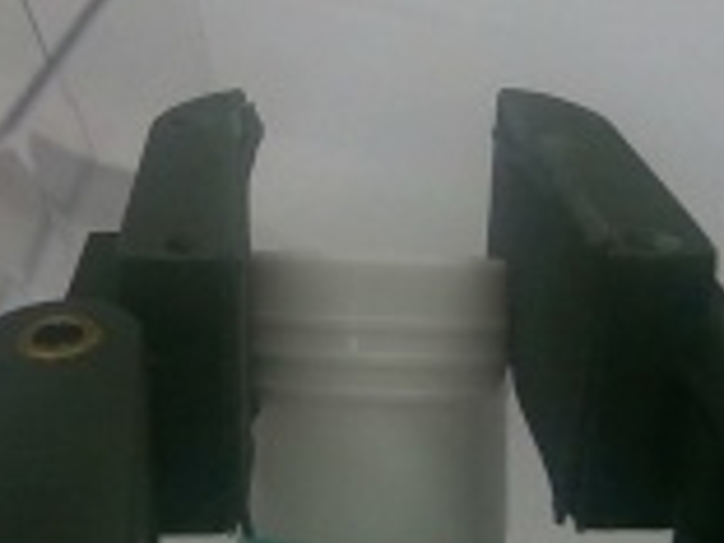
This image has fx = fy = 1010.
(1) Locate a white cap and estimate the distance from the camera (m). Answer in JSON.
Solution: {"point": [373, 526], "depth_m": 0.091}
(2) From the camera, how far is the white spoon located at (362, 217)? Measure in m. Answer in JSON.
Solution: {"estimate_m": null}
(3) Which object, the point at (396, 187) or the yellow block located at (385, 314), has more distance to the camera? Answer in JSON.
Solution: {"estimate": null}
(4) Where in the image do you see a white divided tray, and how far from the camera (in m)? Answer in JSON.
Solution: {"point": null, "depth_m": null}
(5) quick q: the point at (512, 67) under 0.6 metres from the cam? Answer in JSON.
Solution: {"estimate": true}
